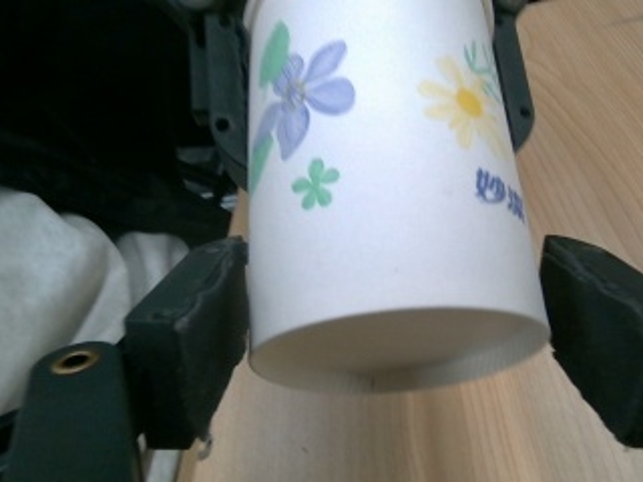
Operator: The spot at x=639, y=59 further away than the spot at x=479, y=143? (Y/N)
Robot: Y.
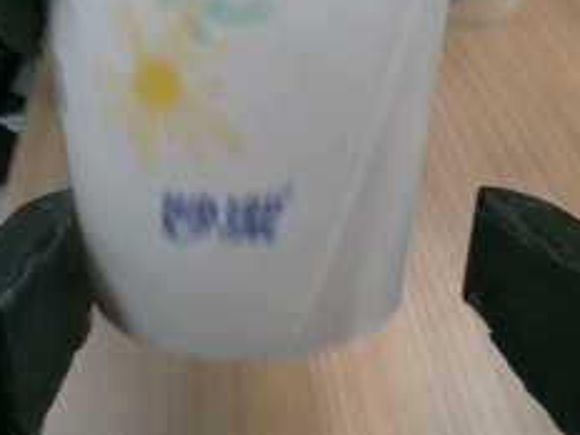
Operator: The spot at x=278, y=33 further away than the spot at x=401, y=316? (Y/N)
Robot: N.
